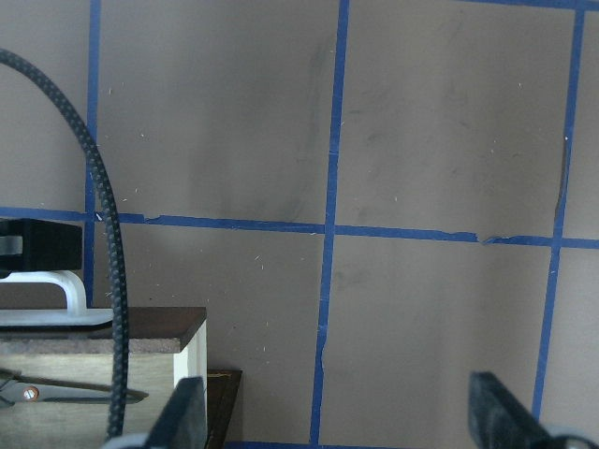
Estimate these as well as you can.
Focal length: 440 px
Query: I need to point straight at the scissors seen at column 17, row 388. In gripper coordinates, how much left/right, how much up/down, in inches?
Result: 8.9 inches left / 3.1 inches down
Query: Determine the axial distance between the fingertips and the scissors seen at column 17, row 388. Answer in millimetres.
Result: 151 millimetres
